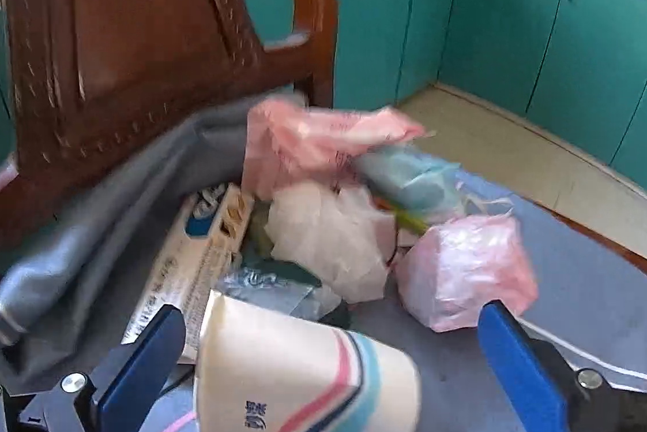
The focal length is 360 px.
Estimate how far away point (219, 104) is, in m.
0.263
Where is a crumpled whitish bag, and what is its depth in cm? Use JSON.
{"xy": [327, 240], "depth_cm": 18.1}
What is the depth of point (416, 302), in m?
0.183
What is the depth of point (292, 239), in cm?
18.4
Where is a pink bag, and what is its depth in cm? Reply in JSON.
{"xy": [466, 269], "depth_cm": 17.0}
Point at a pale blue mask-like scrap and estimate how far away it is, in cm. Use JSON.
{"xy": [408, 177], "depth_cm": 22.9}
